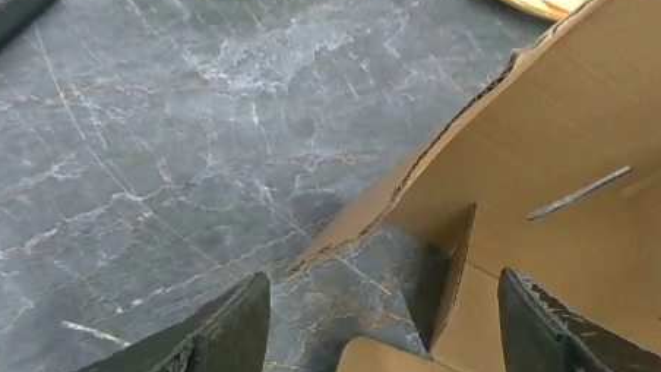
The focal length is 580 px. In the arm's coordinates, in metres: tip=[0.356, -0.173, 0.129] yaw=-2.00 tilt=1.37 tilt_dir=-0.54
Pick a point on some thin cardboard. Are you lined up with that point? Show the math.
Thin cardboard: at (633, 95)
Where the gripper would land if lowered straight down: (260, 368)
Gap right in the image: about 0.074 m
Gap up in the image: about 0.067 m
Image right, in the arm's axes = (cos(yaw), sin(yaw)) = (cos(-2.00), sin(-2.00)) = (-0.416, -0.909)
Image up, in the arm's axes = (-sin(yaw), cos(yaw)) = (0.909, -0.416)
Move = gap right * image right + gap up * image up = 0.074 * (-0.416, -0.909) + 0.067 * (0.909, -0.416) = (0.030, -0.095) m
New position = tip + move = (0.356, -0.173) + (0.030, -0.095) = (0.386, -0.268) m
Length of the move = sqrt(0.030^2 + (-0.095)^2) = 0.100 m
Lined up (within 0.02 m)? 0.100 >= 0.02, so no
